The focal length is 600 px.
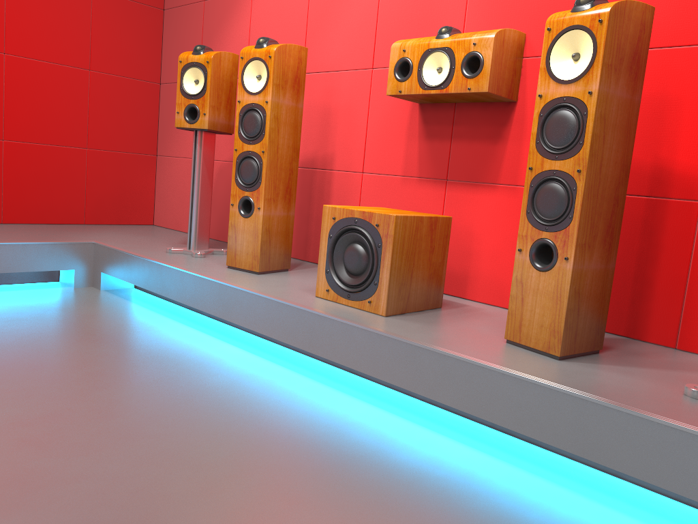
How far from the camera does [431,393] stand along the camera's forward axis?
1779mm

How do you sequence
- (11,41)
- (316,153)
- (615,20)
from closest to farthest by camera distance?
1. (615,20)
2. (316,153)
3. (11,41)

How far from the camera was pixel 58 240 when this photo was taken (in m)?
3.21

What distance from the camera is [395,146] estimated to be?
2838 millimetres

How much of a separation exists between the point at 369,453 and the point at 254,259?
133cm

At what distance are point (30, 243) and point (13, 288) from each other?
264 mm

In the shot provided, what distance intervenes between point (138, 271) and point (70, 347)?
75 centimetres

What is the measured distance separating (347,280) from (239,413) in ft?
2.18

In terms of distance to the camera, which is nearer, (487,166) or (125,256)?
(487,166)

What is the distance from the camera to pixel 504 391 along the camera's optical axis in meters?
1.61

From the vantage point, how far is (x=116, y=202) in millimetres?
4171

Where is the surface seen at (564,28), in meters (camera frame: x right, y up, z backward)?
(0.62, 0.67, -1.74)

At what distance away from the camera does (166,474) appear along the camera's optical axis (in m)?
1.41

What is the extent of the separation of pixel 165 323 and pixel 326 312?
959 mm

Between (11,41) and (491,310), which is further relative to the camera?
(11,41)

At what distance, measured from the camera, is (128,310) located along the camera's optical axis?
9.44 feet

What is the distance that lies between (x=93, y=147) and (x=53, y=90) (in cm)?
42

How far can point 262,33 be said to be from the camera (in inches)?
137

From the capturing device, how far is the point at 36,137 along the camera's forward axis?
3.73m

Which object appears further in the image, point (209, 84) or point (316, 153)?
point (316, 153)

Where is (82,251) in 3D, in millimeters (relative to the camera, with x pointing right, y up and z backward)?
(-1434, 57, -3248)

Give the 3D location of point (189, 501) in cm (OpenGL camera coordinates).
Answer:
(-34, -52, -130)

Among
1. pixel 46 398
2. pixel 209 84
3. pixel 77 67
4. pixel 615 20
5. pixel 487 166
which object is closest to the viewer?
pixel 615 20
